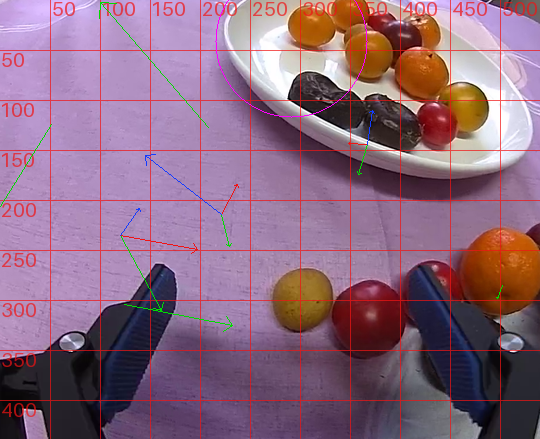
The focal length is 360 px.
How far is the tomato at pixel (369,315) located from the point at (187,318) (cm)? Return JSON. {"value_cm": 8}
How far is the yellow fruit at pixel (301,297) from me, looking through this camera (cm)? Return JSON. {"value_cm": 14}
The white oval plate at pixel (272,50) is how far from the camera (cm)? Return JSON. {"value_cm": 26}
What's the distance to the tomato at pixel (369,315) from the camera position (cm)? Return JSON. {"value_cm": 13}
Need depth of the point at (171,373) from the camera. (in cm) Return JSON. {"value_cm": 13}
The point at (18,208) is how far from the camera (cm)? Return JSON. {"value_cm": 16}
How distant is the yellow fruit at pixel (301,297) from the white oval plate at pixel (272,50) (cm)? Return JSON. {"value_cm": 20}
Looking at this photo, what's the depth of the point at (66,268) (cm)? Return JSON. {"value_cm": 15}
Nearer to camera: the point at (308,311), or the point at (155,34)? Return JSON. {"value": "point at (308,311)"}
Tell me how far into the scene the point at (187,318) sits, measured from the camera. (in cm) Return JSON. {"value_cm": 15}
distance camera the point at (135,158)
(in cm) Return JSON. {"value_cm": 19}
